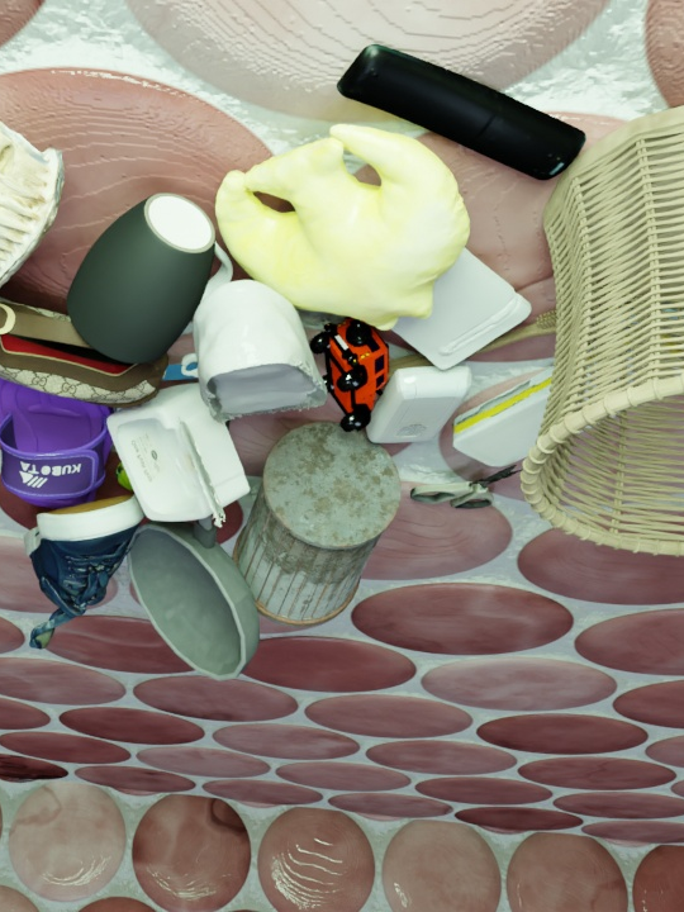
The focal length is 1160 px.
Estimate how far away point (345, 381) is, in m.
0.879
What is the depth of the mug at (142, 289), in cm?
79.8
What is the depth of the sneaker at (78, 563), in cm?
116.4
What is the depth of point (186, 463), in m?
0.907
